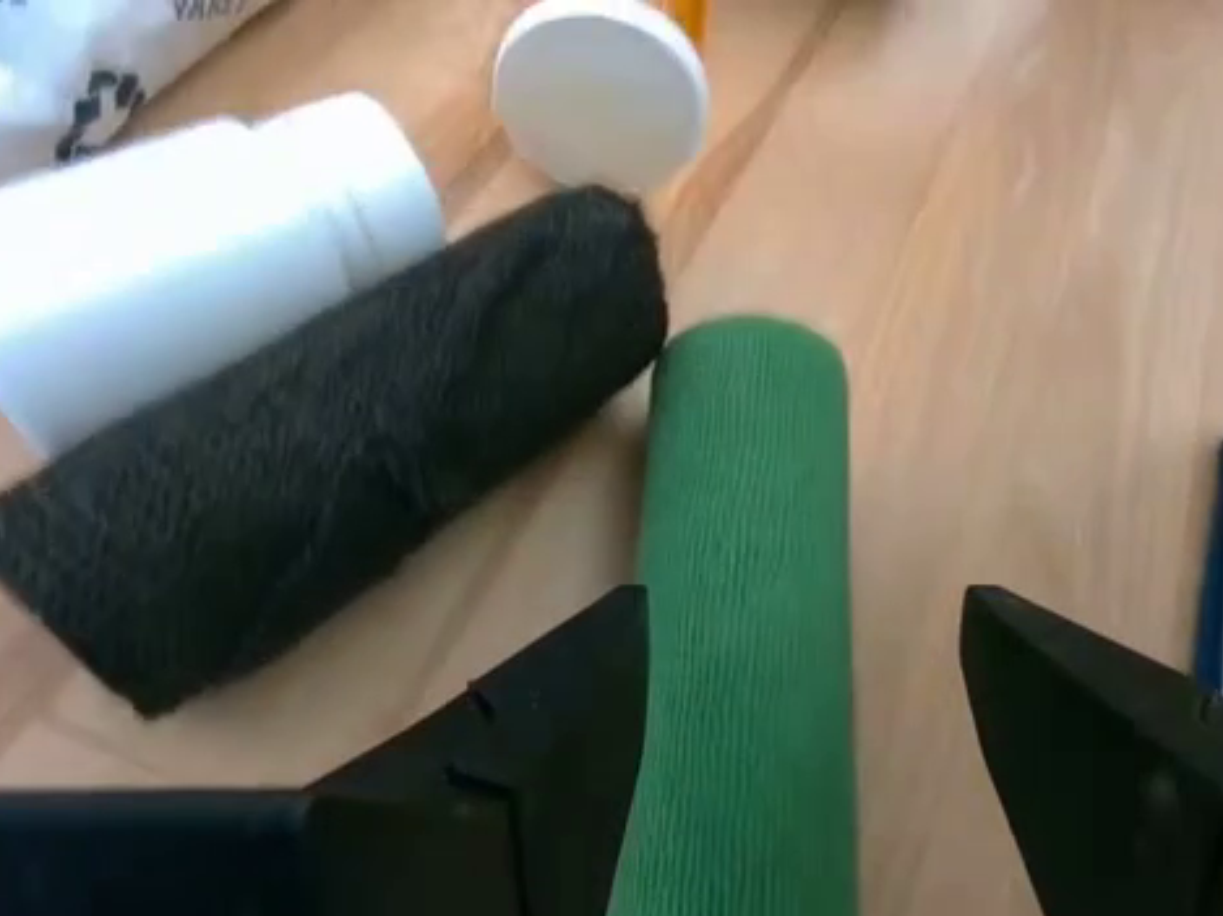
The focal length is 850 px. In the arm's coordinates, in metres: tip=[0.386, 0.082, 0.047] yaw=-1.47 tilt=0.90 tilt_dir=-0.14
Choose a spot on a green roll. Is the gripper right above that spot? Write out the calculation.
Green roll: at (744, 575)
Spot straight below the gripper: (761, 651)
Gap right in the image: about -0.003 m
Gap up in the image: about 0.011 m
Image right, in the arm's axes = (cos(yaw), sin(yaw)) = (cos(-1.47), sin(-1.47)) = (0.101, -0.995)
Image up, in the arm's axes = (-sin(yaw), cos(yaw)) = (0.995, 0.101)
Move = gap right * image right + gap up * image up = -0.003 * (0.101, -0.995) + 0.011 * (0.995, 0.101) = (0.011, 0.004) m
Goal = tip + move = (0.386, 0.082) + (0.011, 0.004) = (0.397, 0.086) m
Distance to move = sqrt(0.011^2 + 0.004^2) = 0.012 m
Lined up (within 0.02 m)? 0.012 < 0.02, so yes
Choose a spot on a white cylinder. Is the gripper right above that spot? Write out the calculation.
White cylinder: at (173, 249)
Spot straight below the gripper: (761, 651)
Gap right in the image: about -0.090 m
Gap up in the image: about 0.050 m
Image right, in the arm's axes = (cos(yaw), sin(yaw)) = (cos(-1.47), sin(-1.47)) = (0.101, -0.995)
Image up, in the arm's axes = (-sin(yaw), cos(yaw)) = (0.995, 0.101)
Move = gap right * image right + gap up * image up = -0.090 * (0.101, -0.995) + 0.050 * (0.995, 0.101) = (0.041, 0.095) m
Goal = tip + move = (0.386, 0.082) + (0.041, 0.095) = (0.427, 0.177) m
Distance to move = sqrt(0.041^2 + 0.095^2) = 0.103 m
Lined up (within 0.02 m)? 0.103 >= 0.02, so no
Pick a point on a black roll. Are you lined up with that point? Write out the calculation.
Black roll: at (329, 455)
Spot straight below the gripper: (761, 651)
Gap right in the image: about -0.063 m
Gap up in the image: about 0.022 m
Image right, in the arm's axes = (cos(yaw), sin(yaw)) = (cos(-1.47), sin(-1.47)) = (0.101, -0.995)
Image up, in the arm's axes = (-sin(yaw), cos(yaw)) = (0.995, 0.101)
Move = gap right * image right + gap up * image up = -0.063 * (0.101, -0.995) + 0.022 * (0.995, 0.101) = (0.016, 0.065) m
Goal = tip + move = (0.386, 0.082) + (0.016, 0.065) = (0.402, 0.147) m
Distance to move = sqrt(0.016^2 + 0.065^2) = 0.067 m
Lined up (within 0.02 m)? 0.067 >= 0.02, so no
